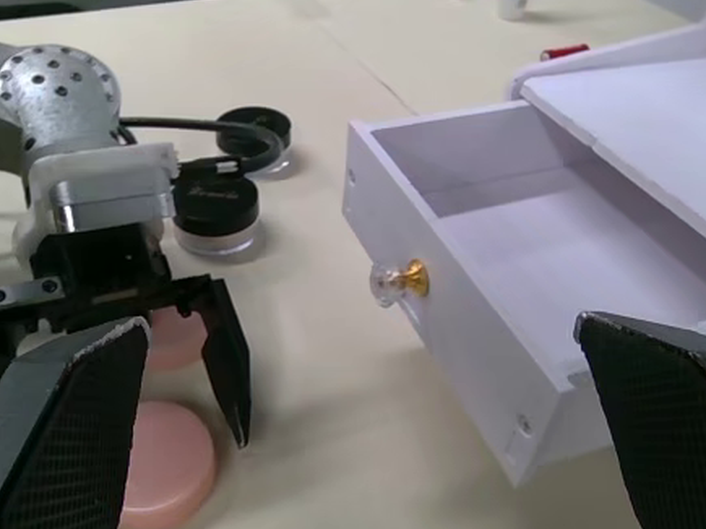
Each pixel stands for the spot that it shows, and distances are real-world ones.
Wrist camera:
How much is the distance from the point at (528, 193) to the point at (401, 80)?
30.8 cm
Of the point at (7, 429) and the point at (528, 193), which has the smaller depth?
The point at (7, 429)
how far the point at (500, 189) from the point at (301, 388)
13.5 cm
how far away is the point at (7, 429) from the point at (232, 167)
35.2 cm
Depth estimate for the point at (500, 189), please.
30.9 cm
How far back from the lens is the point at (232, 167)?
40.3 cm
